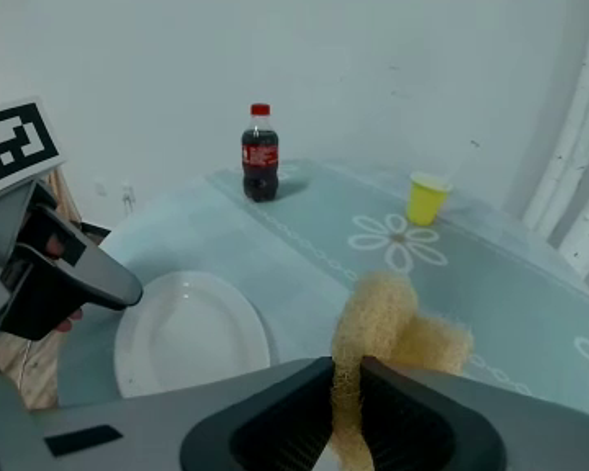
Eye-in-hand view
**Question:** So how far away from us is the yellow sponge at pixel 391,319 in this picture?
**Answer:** Roughly 4.4 inches.

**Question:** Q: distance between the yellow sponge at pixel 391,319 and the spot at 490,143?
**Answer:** Roughly 34.0 inches.

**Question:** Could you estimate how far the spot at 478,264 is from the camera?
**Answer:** Roughly 12.0 inches.

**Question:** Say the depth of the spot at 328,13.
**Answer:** Roughly 24.5 inches.

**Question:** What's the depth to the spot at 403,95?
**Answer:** Roughly 26.5 inches.

